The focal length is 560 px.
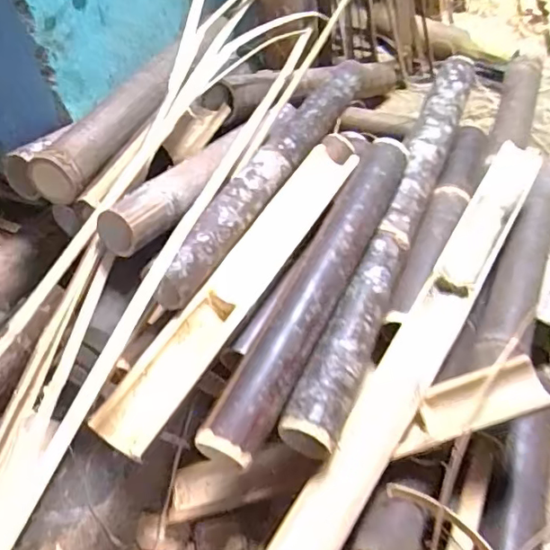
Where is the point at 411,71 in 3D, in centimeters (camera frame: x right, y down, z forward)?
(31.0, -46.4, 126.7)

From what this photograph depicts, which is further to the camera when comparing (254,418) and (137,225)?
(137,225)

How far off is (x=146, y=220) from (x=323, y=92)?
1.241 feet

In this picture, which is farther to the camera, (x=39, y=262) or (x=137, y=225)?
(x=39, y=262)

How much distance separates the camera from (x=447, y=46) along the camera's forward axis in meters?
1.235

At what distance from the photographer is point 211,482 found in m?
0.669

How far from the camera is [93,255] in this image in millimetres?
644

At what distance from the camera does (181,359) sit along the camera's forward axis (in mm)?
644

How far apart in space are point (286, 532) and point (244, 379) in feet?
0.514

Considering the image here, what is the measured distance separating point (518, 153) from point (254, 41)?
15.40 inches

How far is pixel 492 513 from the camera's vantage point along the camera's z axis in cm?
59.0

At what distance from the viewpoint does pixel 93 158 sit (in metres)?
0.672

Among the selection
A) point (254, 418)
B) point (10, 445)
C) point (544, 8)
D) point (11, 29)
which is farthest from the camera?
point (544, 8)

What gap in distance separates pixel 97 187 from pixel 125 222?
0.089 metres

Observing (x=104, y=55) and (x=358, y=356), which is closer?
(x=358, y=356)

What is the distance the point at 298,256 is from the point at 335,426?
0.205 meters

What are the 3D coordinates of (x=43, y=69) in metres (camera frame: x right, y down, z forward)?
(-0.309, -0.274, 0.743)

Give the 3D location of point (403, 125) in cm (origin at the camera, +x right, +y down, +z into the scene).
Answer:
(23.9, -27.7, 102.8)

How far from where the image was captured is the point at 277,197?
0.762 m

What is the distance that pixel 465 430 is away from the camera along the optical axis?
0.561 metres

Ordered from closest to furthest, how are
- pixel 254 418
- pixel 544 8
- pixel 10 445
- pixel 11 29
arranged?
pixel 254 418, pixel 10 445, pixel 11 29, pixel 544 8

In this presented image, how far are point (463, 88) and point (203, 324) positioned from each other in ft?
1.904

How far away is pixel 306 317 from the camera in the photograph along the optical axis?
1.951ft
